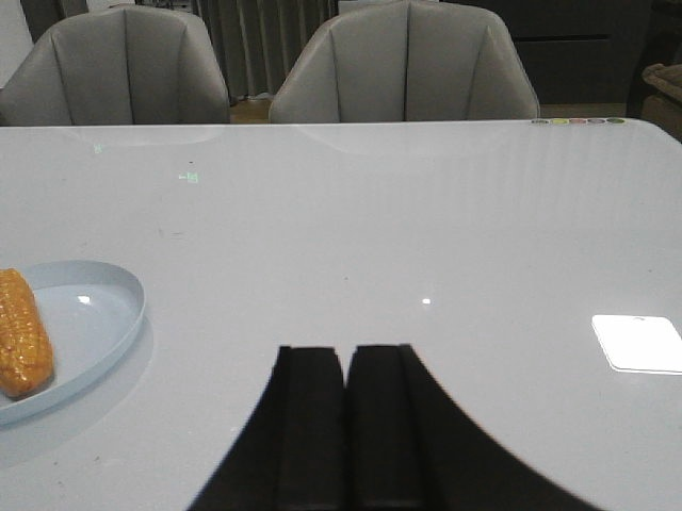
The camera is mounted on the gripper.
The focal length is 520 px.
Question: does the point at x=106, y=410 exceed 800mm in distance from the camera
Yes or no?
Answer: no

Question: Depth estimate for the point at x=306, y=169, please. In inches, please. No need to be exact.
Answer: 27in

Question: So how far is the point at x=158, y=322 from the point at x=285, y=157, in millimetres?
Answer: 371mm

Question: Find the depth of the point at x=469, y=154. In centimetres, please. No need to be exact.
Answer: 71cm

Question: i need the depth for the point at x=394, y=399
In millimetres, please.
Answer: 89mm

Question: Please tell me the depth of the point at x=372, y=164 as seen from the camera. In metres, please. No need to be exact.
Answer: 0.70m

